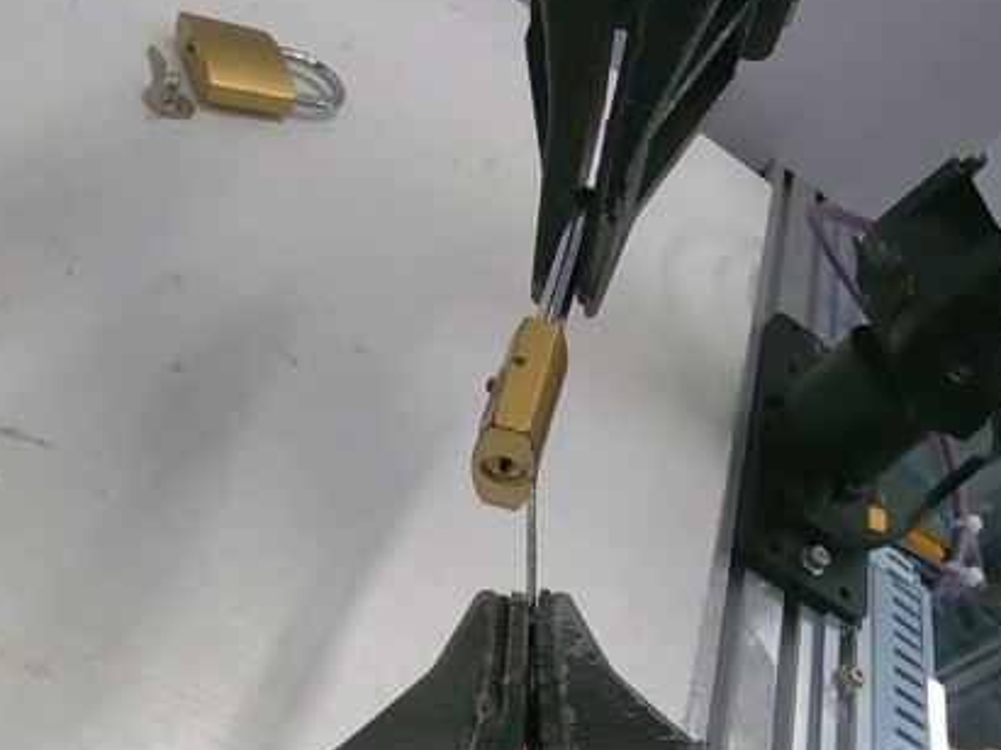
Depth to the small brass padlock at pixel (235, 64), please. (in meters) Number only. 0.399
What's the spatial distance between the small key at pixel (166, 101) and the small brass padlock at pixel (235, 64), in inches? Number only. 1.3
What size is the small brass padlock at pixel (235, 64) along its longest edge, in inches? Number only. 2.9
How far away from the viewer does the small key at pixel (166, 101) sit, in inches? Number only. 15.2
